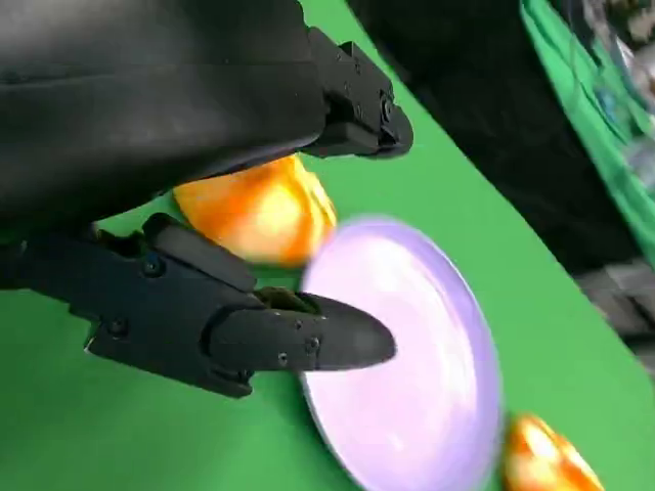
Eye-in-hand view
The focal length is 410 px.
The point at column 601, row 87 from the plate at column 409, row 357, distance?
about 92.0 cm
Tell me the distance from the viewpoint to the plate at column 409, row 357.
about 30.3 cm
Which is further into the scene, the point at column 637, row 254 or the point at column 309, row 474?
the point at column 637, row 254
From where this photo was taken, how far away is the point at column 190, row 446?
about 18.8 cm
What is the depth value of the point at column 601, row 87?
about 89.6 cm
